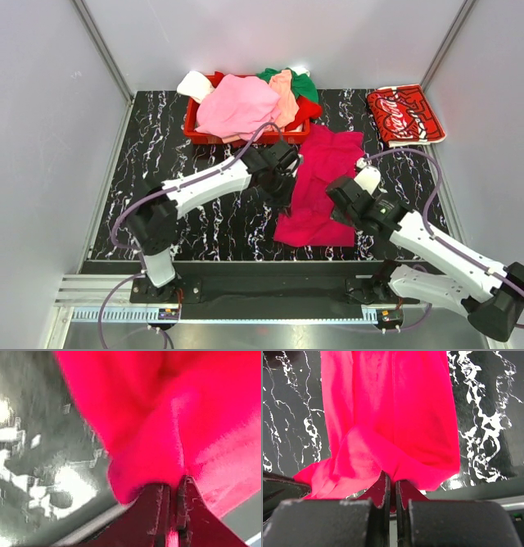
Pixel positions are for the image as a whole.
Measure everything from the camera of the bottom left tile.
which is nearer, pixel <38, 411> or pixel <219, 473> Pixel <219, 473>.
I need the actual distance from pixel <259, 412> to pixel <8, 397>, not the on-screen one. 13.4 cm.
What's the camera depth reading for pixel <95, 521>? 29.8 cm.
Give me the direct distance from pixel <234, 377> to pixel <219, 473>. 3.8 cm.
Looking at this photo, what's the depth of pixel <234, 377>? 14.9 cm.
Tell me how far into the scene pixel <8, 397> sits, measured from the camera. 21.6 cm.
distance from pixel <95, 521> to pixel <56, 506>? 3.6 cm.
